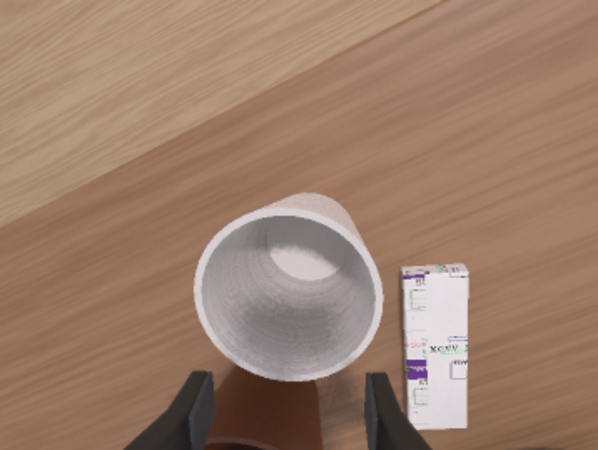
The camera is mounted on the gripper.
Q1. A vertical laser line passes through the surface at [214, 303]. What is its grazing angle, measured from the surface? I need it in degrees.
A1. 8°.

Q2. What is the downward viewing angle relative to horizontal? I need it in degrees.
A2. 73°.

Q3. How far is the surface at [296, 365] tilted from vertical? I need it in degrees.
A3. 9°.

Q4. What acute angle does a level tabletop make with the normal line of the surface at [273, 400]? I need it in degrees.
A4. 8°.

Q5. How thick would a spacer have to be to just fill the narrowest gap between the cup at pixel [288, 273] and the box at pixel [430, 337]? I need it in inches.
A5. 1.0 inches.

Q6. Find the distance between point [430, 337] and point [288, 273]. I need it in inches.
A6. 3.5 inches.

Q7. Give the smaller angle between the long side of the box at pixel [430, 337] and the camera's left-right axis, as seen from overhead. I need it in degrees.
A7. 84°.

